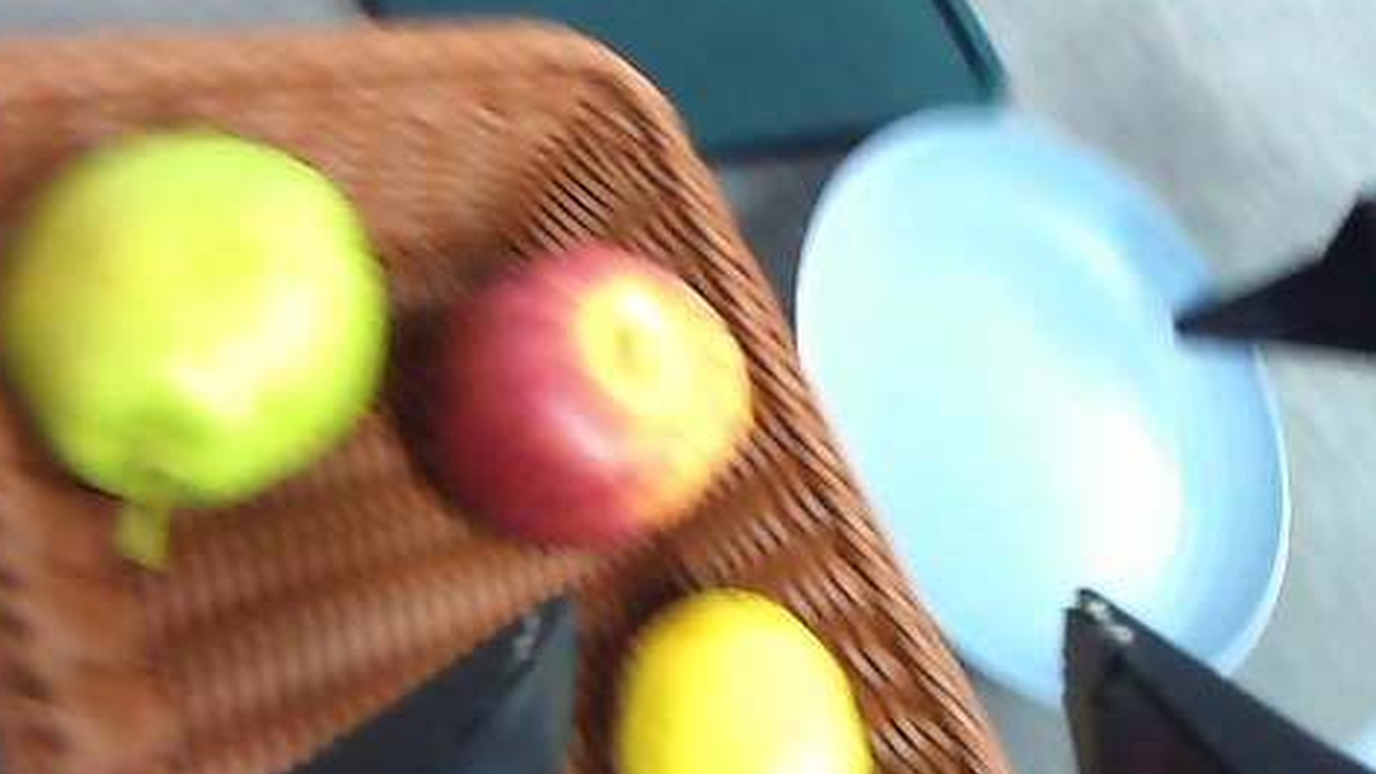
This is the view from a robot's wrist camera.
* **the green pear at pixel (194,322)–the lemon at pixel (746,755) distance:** 6 in
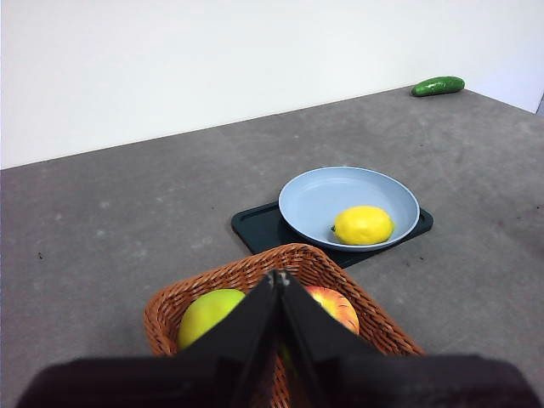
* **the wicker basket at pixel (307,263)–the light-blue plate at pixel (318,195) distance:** 8 in
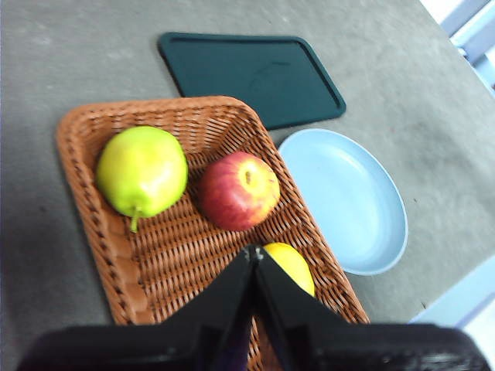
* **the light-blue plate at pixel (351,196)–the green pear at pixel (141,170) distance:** 12 in
